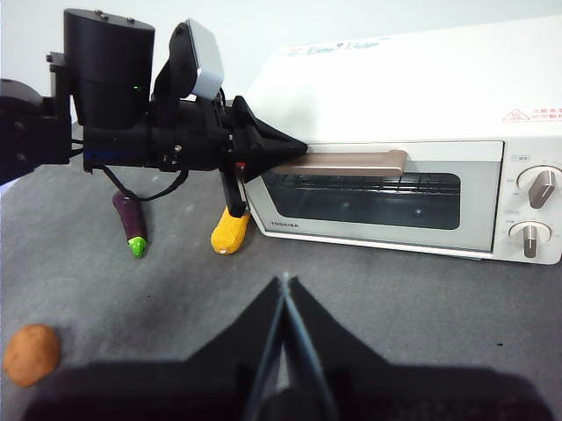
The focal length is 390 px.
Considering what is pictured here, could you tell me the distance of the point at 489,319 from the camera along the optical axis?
1.415ft

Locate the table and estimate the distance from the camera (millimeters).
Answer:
(421, 308), 460 millimeters

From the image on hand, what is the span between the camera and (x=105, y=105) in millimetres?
304

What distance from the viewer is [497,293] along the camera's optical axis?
0.45 metres

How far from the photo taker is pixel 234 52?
80.9 cm

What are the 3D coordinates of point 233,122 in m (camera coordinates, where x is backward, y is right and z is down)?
(-0.385, -0.053, -0.085)

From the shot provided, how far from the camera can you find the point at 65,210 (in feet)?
2.59

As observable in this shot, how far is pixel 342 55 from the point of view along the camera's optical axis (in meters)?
0.49

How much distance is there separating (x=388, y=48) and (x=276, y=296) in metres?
0.44

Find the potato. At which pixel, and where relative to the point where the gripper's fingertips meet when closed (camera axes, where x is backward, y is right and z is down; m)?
(33,354), offset (-0.375, -0.326, 0.161)

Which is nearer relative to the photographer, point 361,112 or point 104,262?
point 361,112

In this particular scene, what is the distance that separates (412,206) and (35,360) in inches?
19.84

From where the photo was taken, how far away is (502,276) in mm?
459

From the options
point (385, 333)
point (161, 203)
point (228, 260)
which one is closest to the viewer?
point (385, 333)

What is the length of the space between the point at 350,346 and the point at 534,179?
33.5 cm

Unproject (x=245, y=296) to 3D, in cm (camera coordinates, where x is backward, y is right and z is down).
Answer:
(-53.7, -5.8, 11.8)

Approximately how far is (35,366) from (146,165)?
0.34m

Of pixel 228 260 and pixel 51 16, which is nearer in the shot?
pixel 228 260

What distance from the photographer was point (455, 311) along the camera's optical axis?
1.465ft
